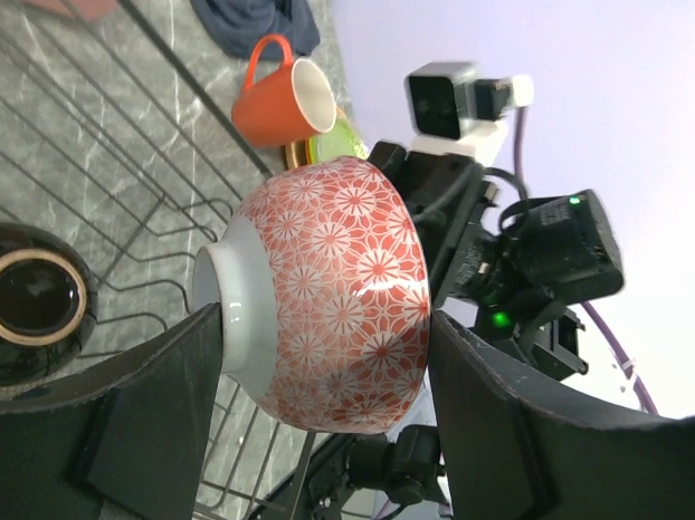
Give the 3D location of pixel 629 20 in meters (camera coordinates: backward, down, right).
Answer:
(-0.602, -0.331, 0.389)

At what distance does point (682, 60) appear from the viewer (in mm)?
583

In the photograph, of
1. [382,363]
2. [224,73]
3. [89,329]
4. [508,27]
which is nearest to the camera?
[382,363]

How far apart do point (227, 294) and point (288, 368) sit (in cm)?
3.0

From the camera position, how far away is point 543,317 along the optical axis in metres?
0.31

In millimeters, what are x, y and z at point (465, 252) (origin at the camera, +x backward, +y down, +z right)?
(-255, -4, 69)

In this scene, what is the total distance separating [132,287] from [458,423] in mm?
351

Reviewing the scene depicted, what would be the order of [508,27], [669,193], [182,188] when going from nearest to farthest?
1. [182,188]
2. [669,193]
3. [508,27]

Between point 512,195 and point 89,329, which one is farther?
point 512,195

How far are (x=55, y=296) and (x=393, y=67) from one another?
0.68 m

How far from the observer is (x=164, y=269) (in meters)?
0.41

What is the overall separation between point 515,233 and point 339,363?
0.685 feet

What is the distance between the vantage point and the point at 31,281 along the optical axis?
0.24m

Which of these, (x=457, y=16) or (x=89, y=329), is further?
(x=457, y=16)

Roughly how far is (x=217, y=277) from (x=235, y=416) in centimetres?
36.2

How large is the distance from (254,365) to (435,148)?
0.19 m

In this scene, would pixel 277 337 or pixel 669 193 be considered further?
pixel 669 193

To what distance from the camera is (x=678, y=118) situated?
595 millimetres

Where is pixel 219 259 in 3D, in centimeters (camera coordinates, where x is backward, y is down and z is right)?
(-14.3, 0.0, -4.2)

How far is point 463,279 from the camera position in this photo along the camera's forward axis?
287 mm

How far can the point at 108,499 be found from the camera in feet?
0.23

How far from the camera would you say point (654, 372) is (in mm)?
663

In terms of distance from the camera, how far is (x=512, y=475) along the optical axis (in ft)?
0.23
